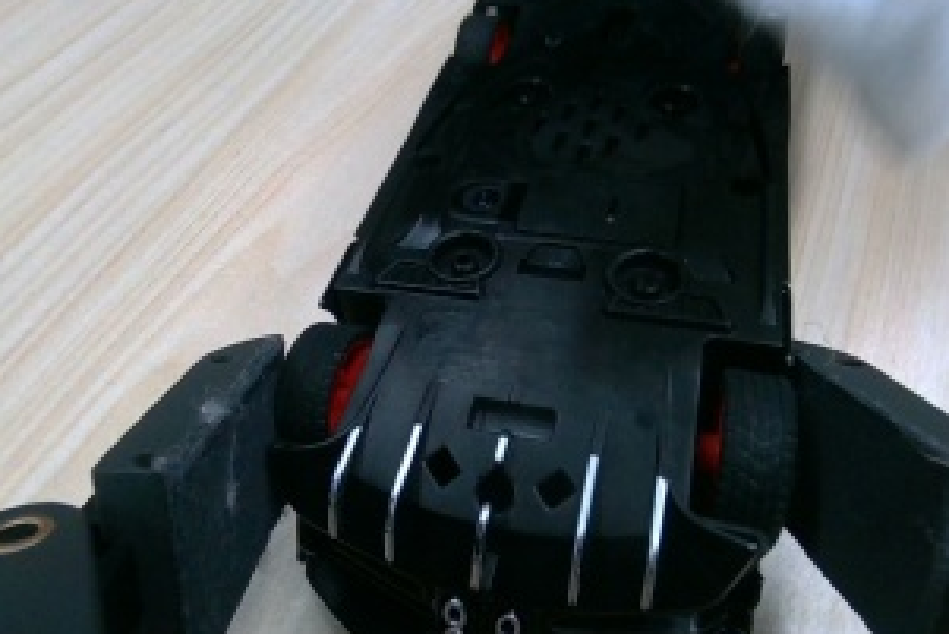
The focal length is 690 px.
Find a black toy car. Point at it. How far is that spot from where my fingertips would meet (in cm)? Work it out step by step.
Where the fingertips would meet: at (521, 380), depth ~ 11.4 cm
Black toy car: at (540, 436), depth ~ 7.7 cm
Forward = object depth - fingertip depth = 7.7 - 11.4 = -3.7 cm
Right of the fingertips ~ -0.1 cm
Down from the fingertips ~ 0.4 cm
Distance = sqrt(forward**2 + right**2 + down**2) = sqrt((-3.7)**2 + (-0.1)**2 + 0.4**2) = 3.7 cm
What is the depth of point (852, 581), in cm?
7.6
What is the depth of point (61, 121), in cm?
19.2
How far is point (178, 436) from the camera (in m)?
0.069
